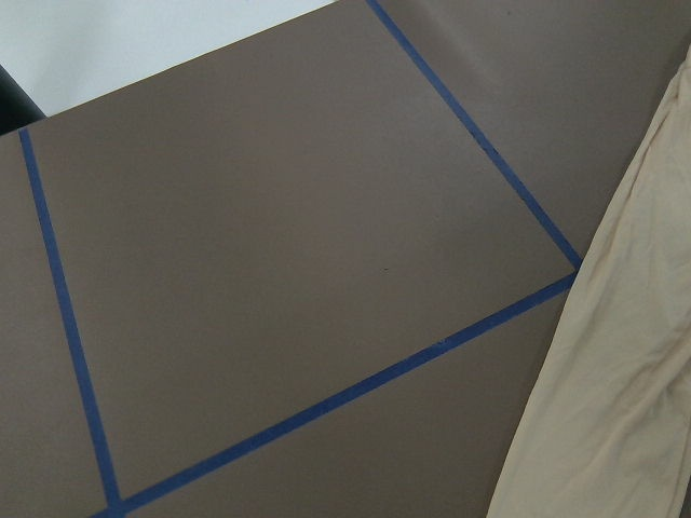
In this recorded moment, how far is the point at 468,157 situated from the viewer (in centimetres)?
46.9

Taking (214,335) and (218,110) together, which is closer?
(214,335)

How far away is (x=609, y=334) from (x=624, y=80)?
0.888 feet

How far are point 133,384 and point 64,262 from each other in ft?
0.45

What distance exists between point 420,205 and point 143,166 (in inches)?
10.63

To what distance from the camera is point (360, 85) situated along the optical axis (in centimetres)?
51.5

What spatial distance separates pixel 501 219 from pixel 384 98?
0.17 meters

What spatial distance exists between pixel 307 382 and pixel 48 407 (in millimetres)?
205

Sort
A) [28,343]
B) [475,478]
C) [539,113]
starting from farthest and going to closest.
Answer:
[539,113], [28,343], [475,478]

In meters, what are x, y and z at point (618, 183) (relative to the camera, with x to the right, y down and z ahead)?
(0.243, -0.070, 0.448)

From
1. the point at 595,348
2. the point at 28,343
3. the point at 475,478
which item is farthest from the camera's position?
the point at 28,343

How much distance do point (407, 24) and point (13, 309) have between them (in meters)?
0.48

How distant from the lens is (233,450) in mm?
371

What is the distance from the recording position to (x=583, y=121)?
0.48 meters

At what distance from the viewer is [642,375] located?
1.219ft

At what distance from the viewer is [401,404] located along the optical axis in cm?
37.8

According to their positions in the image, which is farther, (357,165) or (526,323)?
(357,165)

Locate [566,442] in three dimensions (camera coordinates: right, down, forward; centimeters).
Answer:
(15.6, 12.8, 35.5)

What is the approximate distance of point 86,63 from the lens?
0.70 metres

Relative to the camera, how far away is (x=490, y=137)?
477mm

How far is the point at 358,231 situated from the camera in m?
0.44

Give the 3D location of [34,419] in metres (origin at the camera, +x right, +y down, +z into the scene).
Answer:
(-0.243, 0.123, 0.390)
